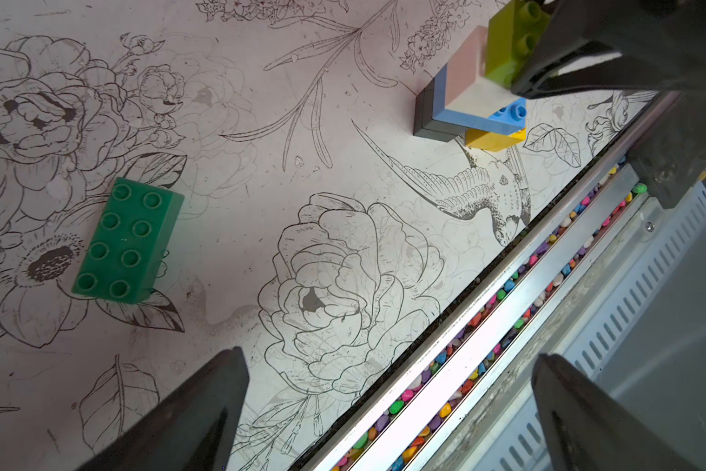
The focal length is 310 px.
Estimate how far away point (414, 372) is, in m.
0.233
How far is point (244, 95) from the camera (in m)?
0.224
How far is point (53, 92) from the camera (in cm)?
19.3
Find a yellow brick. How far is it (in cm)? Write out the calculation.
Pixel: (479, 139)
Edge pixels: (465, 139), (524, 140)
Apparent size = sqrt((524 - 465)**2 + (140 - 139)**2) = 59 px
Physical size ~ 4.5 cm
Depth = focal length * physical size / apparent size = 310 * 4.5 / 59 = 23.6 cm
